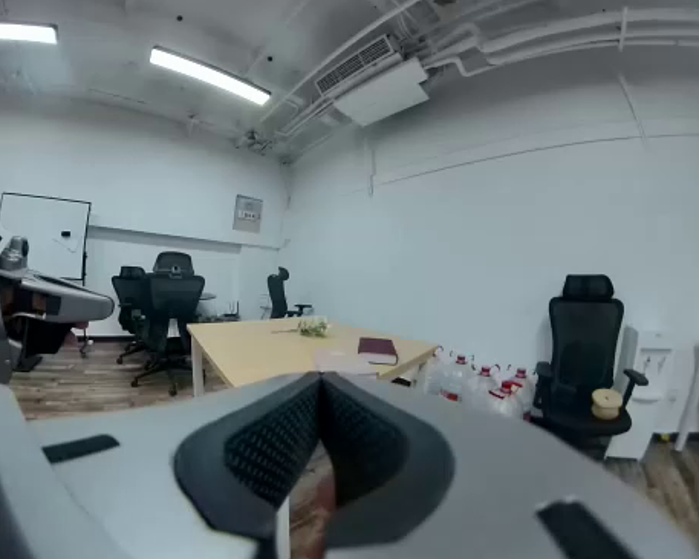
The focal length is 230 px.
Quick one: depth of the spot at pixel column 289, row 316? 2803 mm
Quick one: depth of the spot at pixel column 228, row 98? 2224 mm
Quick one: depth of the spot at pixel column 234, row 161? 2930 mm
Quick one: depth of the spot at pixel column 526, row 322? 1529 mm
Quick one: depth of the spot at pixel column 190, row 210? 2563 mm
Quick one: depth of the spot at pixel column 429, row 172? 2066 mm
